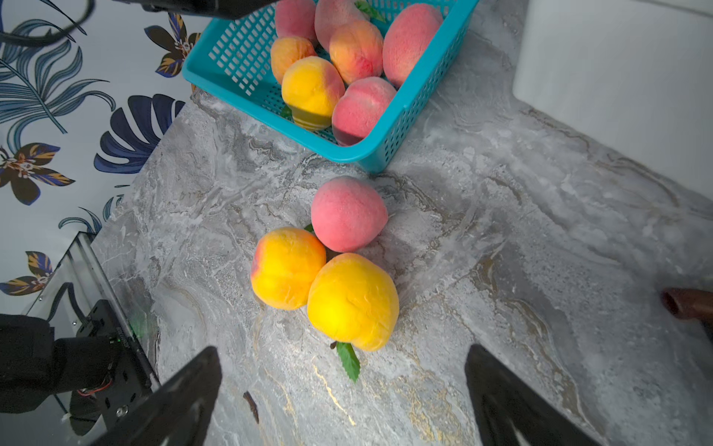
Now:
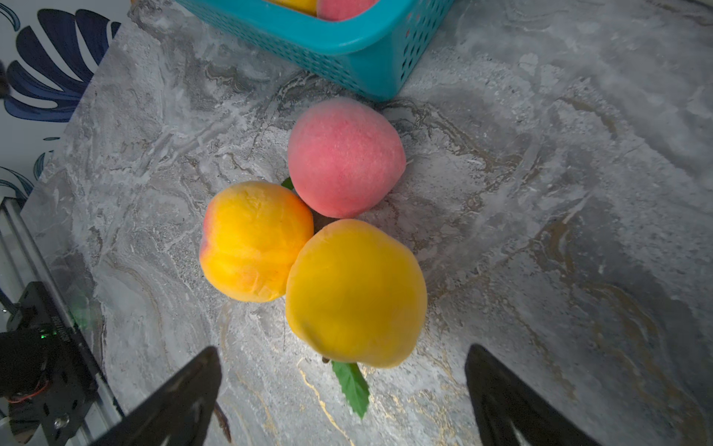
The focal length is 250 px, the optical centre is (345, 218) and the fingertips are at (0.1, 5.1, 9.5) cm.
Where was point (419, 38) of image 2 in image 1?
[396, 137]
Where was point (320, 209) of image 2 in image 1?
[330, 246]
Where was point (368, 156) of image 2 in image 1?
[361, 214]
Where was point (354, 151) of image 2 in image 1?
[352, 211]
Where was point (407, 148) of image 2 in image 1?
[390, 205]
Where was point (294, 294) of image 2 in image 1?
[313, 300]
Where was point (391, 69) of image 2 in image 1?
[378, 159]
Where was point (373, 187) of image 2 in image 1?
[364, 233]
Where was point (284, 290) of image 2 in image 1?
[306, 300]
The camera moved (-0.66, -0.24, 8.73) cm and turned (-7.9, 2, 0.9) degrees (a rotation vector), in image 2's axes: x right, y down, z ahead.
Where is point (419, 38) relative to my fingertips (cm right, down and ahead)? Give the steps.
Same point in image 1: (396, 137)
Lens distortion: small
Without the rotation = (396, 137) rotated by (7.9, -2, -0.9) degrees = (388, 97)
Shift in y = 97 - 38 = 59 px
Pixels from centre = 97 - 218 = -121 px
Depth = (focal length * move down - pixels from centre * move ahead) / shift = (250 * (-0.24) - (-121) * 8.73) / 59 = (-60 - (-1056.33)) / 59 = 996.33 / 59 = 16.9 cm
Right of the camera ~ 5.0 cm
Down from the camera ~ -11.4 cm
From the fingertips = (right, down, depth) - fingertips = (5.0, -11.4, 16.9) - (0.1, 5.1, 9.5) = (4.9, -16.5, 7.4) cm
Between the fingers? no
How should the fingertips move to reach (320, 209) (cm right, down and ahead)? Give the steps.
Same point in image 1: (330, 246)
Lens distortion: small
Without the rotation = (330, 246) rotated by (7.9, -2, -0.9) degrees = (321, 212)
Shift in y = 212 - 209 = 3 px, too small to triangulate
Estimated depth ~ 16.6 cm
Right of the camera = (x - centre x) * depth / focal length = (320 - 345) * 16.6 / 250 = -1.7 cm
Down from the camera = (y - centre y) * depth / focal length = (209 - 218) * 16.6 / 250 = -0.6 cm
From the fingertips = (right, down, depth) - fingertips = (-1.7, -0.6, 16.6) - (0.1, 5.1, 9.5) = (-1.8, -5.7, 7.1) cm
Between the fingers? no
